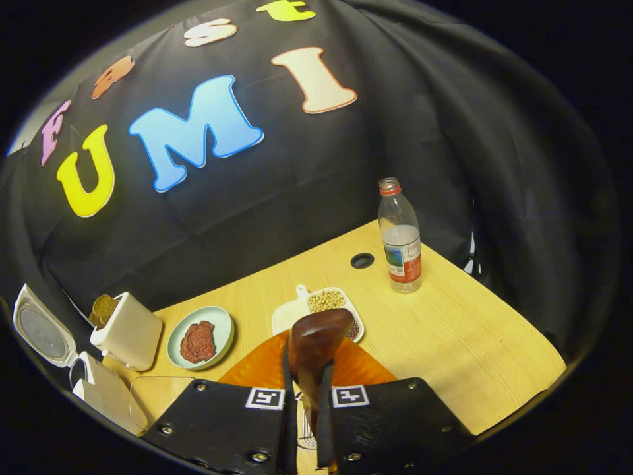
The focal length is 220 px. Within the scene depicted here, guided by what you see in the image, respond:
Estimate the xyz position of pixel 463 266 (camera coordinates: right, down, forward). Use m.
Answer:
(0.636, 0.134, 0.756)

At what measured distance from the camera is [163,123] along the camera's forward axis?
442mm

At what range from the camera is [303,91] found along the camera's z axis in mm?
516

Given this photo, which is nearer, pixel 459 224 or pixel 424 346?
pixel 424 346

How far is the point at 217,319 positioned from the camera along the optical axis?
493 millimetres

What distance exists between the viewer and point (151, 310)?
0.636 meters

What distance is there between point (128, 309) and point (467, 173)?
119.8 centimetres

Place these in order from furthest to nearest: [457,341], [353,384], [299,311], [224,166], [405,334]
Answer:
[224,166]
[299,311]
[405,334]
[457,341]
[353,384]

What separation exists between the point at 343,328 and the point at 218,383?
6.2 cm

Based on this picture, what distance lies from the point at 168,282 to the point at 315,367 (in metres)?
0.761

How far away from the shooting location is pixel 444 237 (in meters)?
0.756

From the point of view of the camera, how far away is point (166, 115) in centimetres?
43.4

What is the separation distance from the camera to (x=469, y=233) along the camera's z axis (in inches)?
27.29

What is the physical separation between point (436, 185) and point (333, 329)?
0.782 meters

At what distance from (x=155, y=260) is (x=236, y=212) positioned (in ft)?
1.188

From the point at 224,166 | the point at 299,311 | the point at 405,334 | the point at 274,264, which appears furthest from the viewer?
the point at 274,264

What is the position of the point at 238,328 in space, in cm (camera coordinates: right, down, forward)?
(-19.2, 25.8, 46.0)

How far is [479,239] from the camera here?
2.141ft

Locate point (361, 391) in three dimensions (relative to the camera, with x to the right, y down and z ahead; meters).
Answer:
(0.019, 0.070, 0.064)

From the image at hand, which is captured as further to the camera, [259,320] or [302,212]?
[302,212]

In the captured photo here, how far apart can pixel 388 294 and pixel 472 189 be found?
1.814ft

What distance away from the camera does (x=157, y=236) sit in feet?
1.830

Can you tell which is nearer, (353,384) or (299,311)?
(353,384)
